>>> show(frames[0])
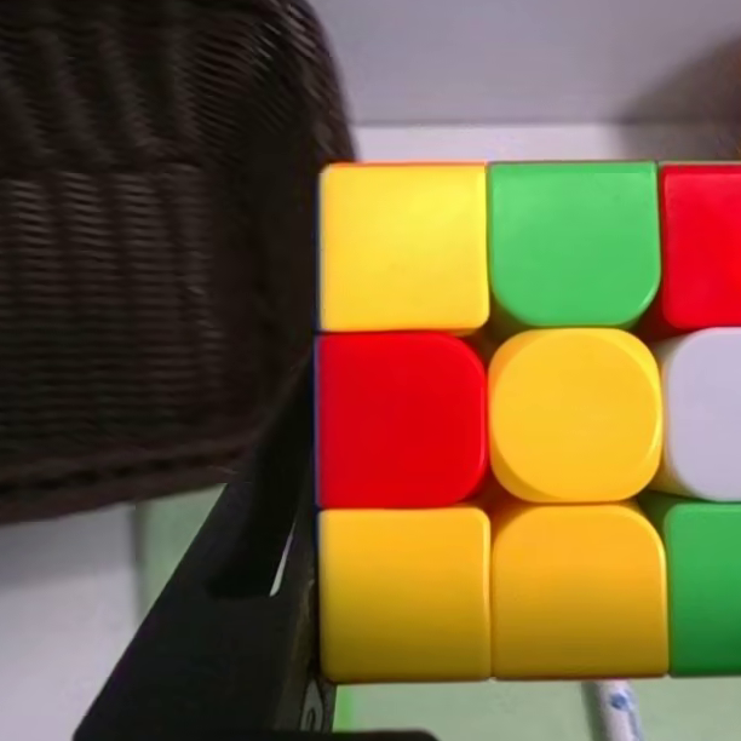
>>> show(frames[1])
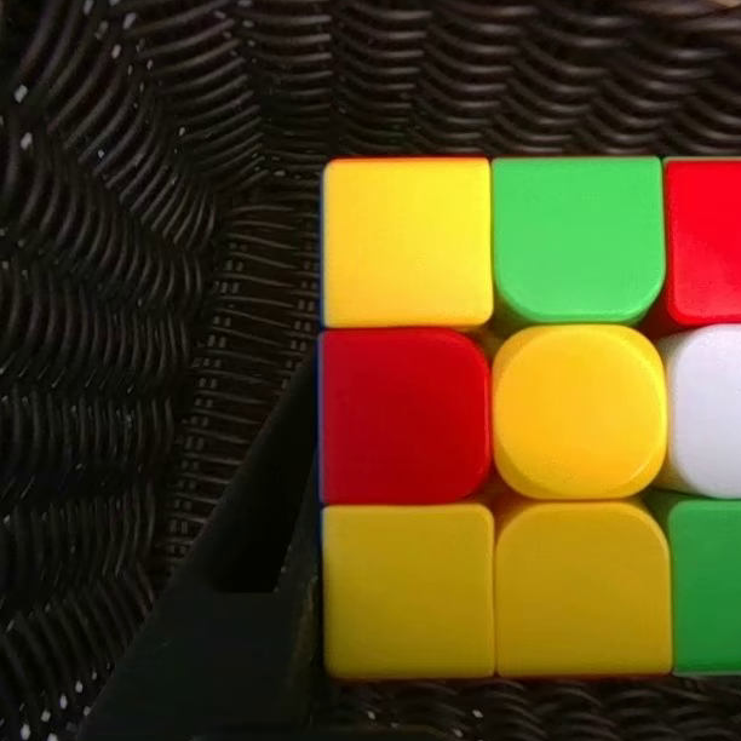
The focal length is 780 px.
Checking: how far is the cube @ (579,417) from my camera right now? approx. 8.1 centimeters
